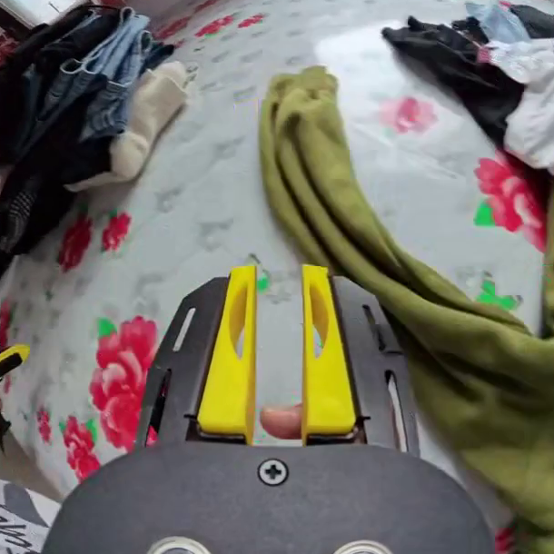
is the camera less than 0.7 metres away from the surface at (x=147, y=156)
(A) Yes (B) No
(A) Yes
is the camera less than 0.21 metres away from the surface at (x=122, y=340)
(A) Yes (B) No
(B) No
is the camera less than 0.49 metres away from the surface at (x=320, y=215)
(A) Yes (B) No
(A) Yes
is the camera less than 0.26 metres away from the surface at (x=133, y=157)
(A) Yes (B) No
(B) No
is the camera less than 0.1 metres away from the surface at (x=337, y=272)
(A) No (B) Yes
(A) No
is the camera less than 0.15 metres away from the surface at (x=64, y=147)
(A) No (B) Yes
(A) No
